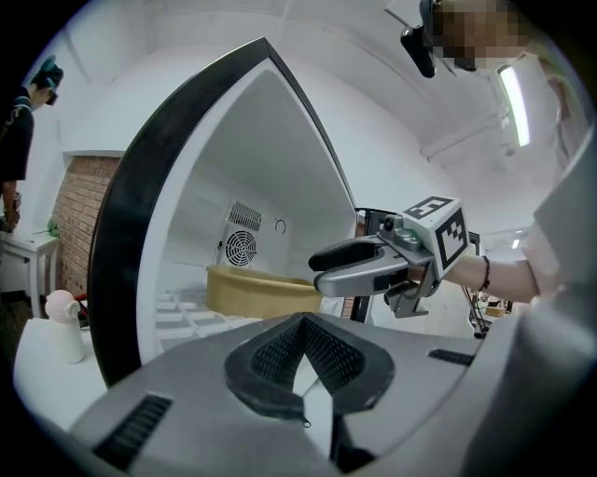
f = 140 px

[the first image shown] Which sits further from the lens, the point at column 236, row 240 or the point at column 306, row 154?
point at column 236, row 240

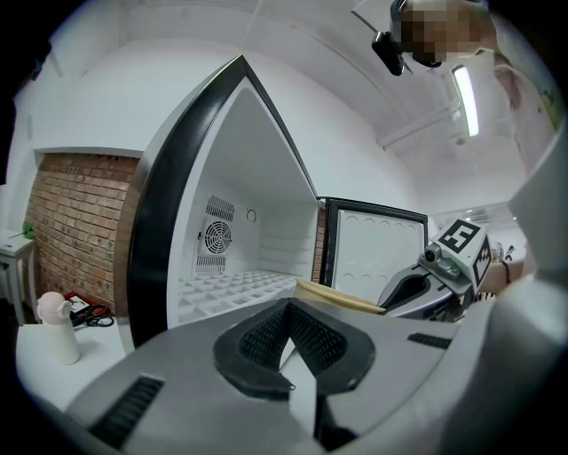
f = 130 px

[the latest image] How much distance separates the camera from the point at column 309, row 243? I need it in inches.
16

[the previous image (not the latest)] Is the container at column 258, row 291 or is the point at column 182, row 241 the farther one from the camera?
point at column 182, row 241

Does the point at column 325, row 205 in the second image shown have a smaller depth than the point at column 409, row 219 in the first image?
no

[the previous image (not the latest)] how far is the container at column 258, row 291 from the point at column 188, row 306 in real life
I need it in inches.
3

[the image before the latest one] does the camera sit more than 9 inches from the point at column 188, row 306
no

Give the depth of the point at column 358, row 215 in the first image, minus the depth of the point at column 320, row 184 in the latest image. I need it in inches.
-24

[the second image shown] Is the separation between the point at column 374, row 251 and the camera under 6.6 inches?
no

